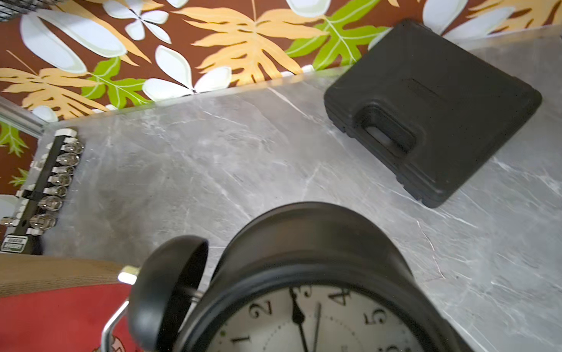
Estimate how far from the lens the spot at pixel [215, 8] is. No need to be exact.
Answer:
45 cm.
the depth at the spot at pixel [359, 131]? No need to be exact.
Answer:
39 cm.
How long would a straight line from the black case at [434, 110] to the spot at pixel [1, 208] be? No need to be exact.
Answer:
96 cm.
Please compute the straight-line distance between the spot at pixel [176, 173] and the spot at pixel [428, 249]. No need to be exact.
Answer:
46 cm.
